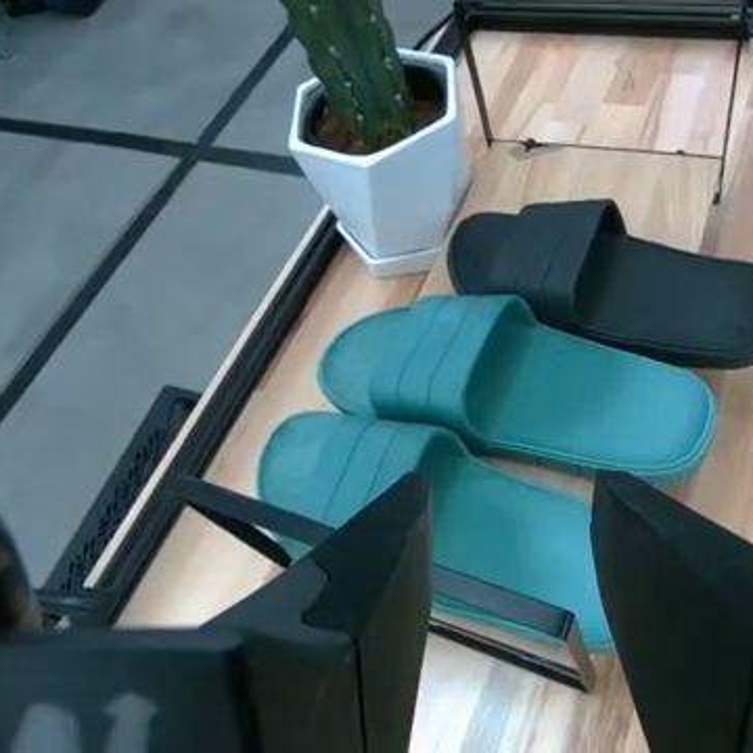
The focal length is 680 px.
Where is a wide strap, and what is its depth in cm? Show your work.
Pixel: (544, 254)
Endpoints: (528, 302), (583, 201)
Apparent size = √((583 - 528)² + (302 - 201)²) = 115 px
Real size ≈ 8.0 cm
Depth = focal length · real size / apparent size = 680 · 8.0 / 115 = 47.3 cm
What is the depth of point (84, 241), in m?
2.047
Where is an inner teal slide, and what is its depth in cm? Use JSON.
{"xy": [452, 362], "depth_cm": 43.8}
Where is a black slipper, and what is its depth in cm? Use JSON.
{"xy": [685, 306], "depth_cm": 44.1}
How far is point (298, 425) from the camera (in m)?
0.445
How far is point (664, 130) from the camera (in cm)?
63.1
